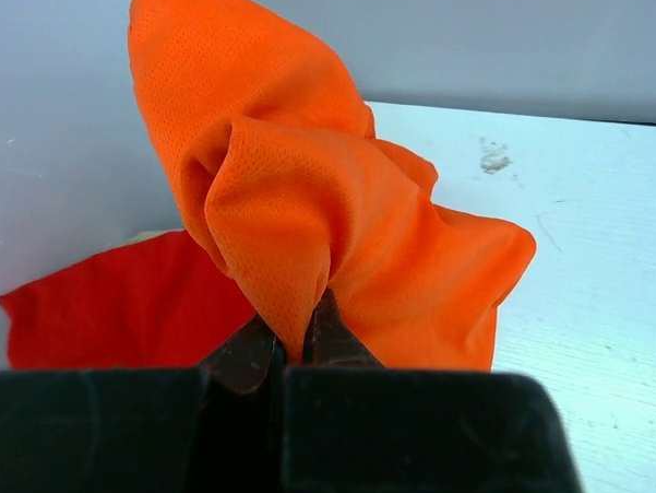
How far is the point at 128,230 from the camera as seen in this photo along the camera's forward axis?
416mm

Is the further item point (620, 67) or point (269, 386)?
point (620, 67)

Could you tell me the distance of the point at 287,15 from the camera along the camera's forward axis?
376 millimetres

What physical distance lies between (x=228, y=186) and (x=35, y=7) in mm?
315

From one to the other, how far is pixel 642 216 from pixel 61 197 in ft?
1.60

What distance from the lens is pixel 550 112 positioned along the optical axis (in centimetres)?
41.2

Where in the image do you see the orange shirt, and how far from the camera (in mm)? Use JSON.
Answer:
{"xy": [309, 201], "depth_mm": 118}

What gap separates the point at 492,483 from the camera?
0.098ft

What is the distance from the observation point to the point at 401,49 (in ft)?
1.25

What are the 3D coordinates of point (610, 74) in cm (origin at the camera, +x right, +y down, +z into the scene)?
(22.8, -13.8, 34.5)

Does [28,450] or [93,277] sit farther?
[93,277]

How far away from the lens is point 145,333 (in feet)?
1.05

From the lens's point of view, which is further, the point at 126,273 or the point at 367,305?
the point at 126,273

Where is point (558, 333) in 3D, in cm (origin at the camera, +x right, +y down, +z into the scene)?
(19.4, 7.4, 36.1)

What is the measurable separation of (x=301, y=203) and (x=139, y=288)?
0.25 metres

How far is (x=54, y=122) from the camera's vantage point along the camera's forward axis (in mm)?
330

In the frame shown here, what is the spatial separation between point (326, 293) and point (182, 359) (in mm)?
221

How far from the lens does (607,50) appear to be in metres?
0.32
